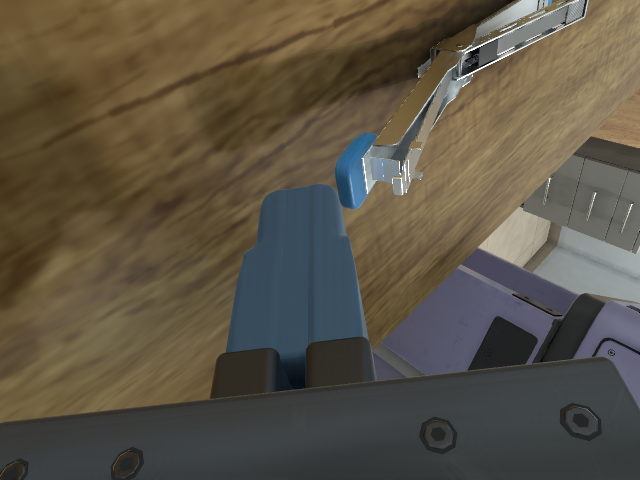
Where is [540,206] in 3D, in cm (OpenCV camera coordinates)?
(115.1, -17.5, 234.9)

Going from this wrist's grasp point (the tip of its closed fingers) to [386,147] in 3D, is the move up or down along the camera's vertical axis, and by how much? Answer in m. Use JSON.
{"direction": "up", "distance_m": 0.032}

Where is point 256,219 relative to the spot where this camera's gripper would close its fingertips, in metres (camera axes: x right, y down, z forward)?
(-0.022, -0.007, 0.039)

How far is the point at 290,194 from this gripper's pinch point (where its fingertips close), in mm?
19

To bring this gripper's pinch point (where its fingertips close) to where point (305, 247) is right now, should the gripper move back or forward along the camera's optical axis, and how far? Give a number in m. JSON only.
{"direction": "back", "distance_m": 0.031}

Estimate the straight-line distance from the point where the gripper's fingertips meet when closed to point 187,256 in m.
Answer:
0.050

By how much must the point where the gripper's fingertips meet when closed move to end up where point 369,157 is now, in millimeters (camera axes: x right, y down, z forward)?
(19, -27, 17)

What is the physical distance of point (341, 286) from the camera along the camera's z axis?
3.51 inches

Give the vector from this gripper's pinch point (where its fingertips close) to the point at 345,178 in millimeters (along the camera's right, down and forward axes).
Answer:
(11, -19, 10)

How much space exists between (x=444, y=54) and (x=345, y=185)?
0.090m

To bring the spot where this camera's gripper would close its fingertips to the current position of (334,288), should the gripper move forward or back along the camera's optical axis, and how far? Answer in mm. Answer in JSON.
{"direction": "back", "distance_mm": 42}

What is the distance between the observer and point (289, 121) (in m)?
0.162

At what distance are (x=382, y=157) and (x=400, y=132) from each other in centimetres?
1.1

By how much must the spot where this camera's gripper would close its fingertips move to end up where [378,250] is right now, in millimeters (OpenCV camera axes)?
(34, 6, 108)

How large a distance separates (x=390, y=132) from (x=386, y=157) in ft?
0.038

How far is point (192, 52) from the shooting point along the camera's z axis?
127 mm

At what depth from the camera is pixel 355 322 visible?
8.3 cm

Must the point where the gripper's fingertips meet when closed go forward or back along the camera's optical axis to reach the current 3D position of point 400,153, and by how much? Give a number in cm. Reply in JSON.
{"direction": "forward", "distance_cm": 3.6}

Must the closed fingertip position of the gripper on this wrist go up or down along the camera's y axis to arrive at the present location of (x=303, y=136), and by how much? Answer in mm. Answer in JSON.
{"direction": "up", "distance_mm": 38}

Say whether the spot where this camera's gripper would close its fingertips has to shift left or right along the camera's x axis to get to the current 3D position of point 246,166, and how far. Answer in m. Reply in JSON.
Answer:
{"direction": "left", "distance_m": 0.023}
